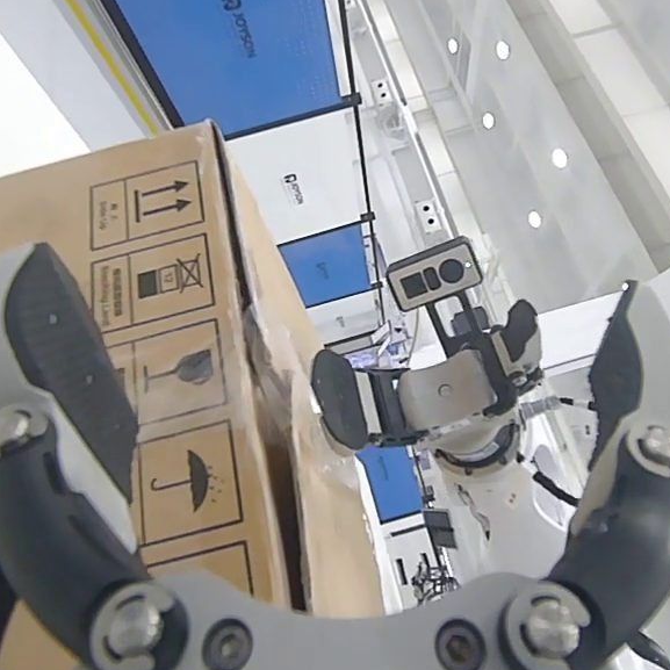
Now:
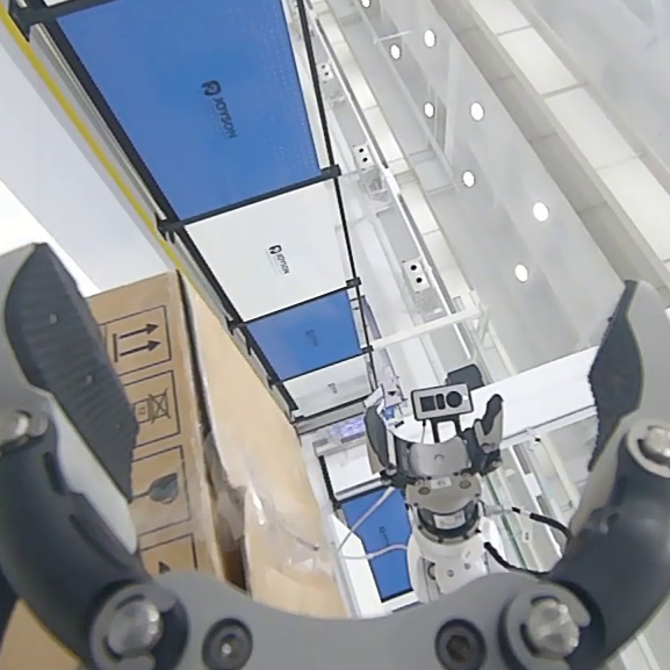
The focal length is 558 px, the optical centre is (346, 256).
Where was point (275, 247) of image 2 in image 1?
[290, 176]
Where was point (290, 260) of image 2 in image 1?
[305, 190]
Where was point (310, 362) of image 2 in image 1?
[319, 295]
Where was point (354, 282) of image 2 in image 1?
[368, 217]
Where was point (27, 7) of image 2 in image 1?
out of view
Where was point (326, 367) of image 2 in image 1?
[335, 301]
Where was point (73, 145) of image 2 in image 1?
[85, 57]
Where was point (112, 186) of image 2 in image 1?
[124, 104]
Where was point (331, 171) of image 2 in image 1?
[352, 99]
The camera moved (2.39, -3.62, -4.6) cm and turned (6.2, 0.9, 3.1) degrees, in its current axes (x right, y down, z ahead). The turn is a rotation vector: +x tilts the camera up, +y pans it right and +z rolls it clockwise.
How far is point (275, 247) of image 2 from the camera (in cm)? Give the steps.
In image 1: (290, 176)
Lens distortion: small
Corrected for the turn = (290, 176) rotated by (-6.2, -0.9, -3.1) degrees = (279, 240)
Shift in y = 240 - 247 = -7 px, too small to triangulate
Depth ≈ 384.2 cm
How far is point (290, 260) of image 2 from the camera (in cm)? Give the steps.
In image 1: (305, 190)
Lens distortion: small
Corrected for the turn = (305, 190) rotated by (-6.2, -0.9, -3.1) degrees = (295, 253)
Shift in y = 253 - 260 = -7 px, too small to triangulate
Depth ≈ 399.1 cm
